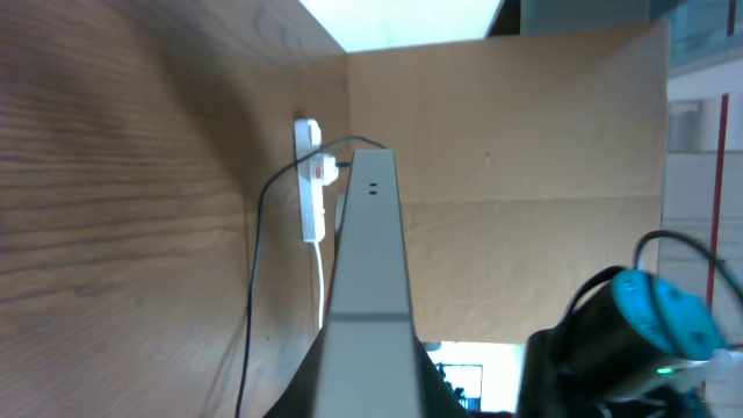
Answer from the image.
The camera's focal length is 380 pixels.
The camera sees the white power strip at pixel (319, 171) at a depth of 24.6 inches.
